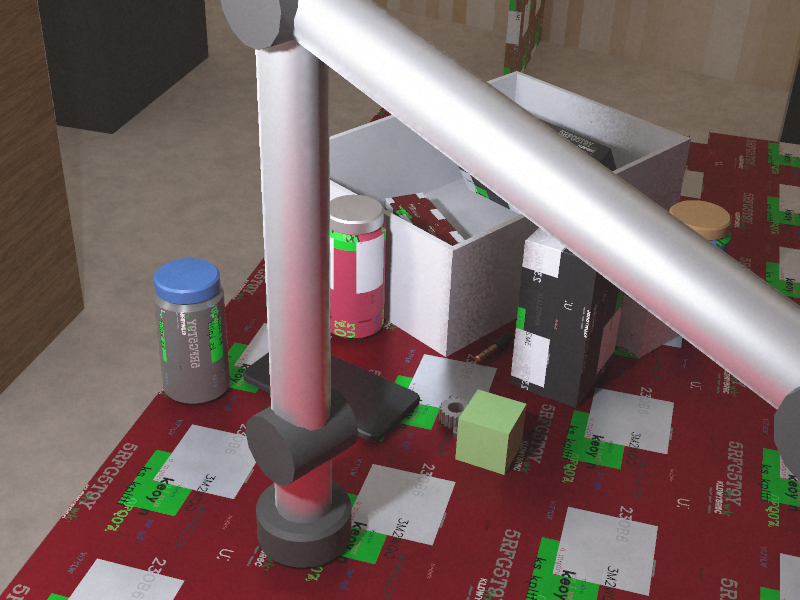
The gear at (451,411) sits 991 millimeters from the camera.
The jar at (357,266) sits 1033 millimeters from the camera.
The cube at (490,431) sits 909 millimeters from the camera.
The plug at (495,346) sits 1070 millimeters from the camera.
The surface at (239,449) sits 944 millimeters from the camera.
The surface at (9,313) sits 2245 millimeters from the camera.
